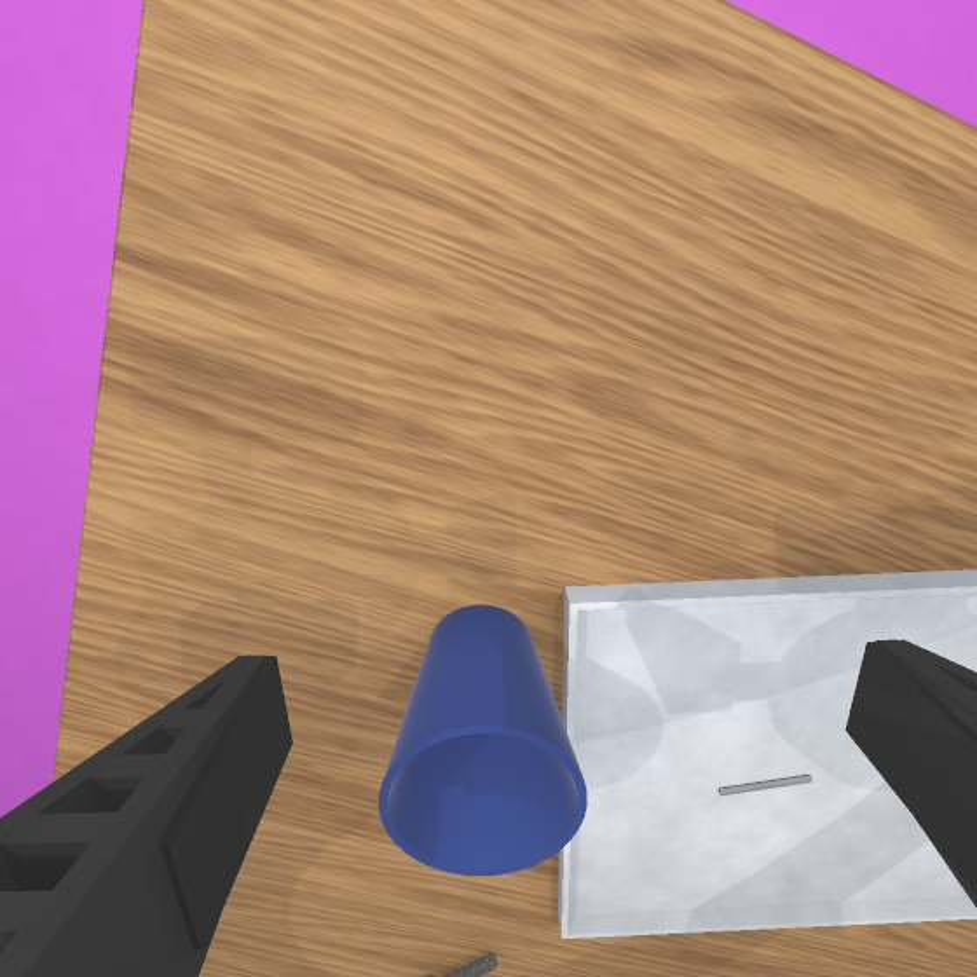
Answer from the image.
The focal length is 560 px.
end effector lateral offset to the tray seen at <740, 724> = 11.1 cm right
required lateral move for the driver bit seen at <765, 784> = Right
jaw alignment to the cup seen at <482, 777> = 1.4 cm left, then 13.0 cm down
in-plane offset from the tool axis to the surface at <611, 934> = 5.8 cm right, then 28.8 cm down
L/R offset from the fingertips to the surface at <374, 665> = 6.4 cm left
